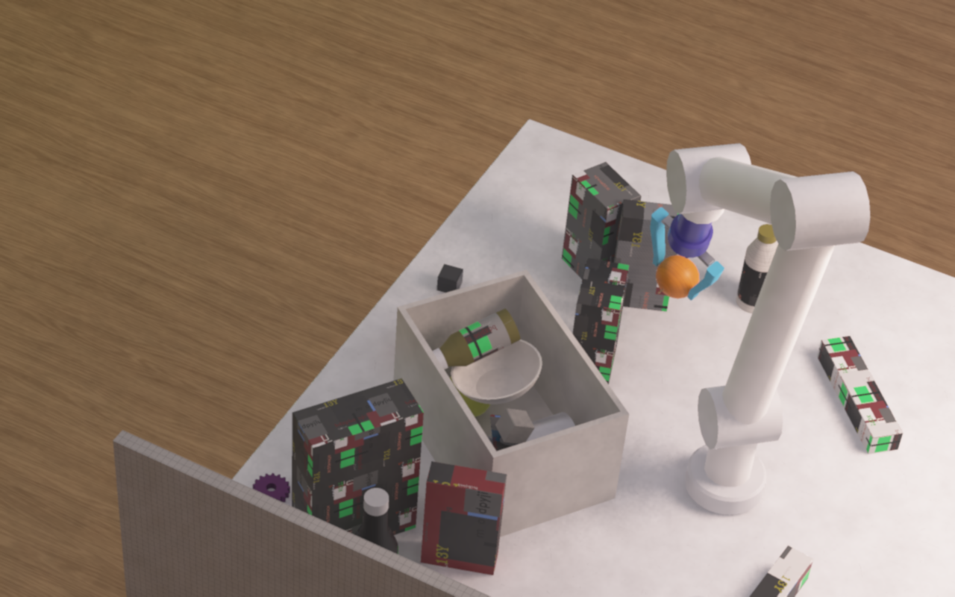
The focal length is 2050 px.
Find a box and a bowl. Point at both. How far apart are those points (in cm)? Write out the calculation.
Box: pixel (462, 518), depth ≈ 263.9 cm
Bowl: pixel (500, 374), depth ≈ 284.7 cm
Gap in the image plane ≈ 18.5 cm
Depth gap = 284.7 − 263.9 = 20.8 cm
Straight-line distance = √(gap in the image plane² + depth gap²) = √(18.5² + 20.8²) = 27.8 cm
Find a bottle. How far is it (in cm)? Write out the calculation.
Pixel: (478, 340)
Edges: (438, 360), (514, 323)
Size in the image = √((514 − 438)² + (360 − 323)²) = 85 px
Actual size ≈ 11.5 cm
Depth = focal length × actual size ÷ size in the image = 2050 × 11.5 ÷ 85 = 277.4 cm
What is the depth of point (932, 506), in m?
2.846
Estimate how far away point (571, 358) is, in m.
2.806
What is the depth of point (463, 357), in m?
2.798
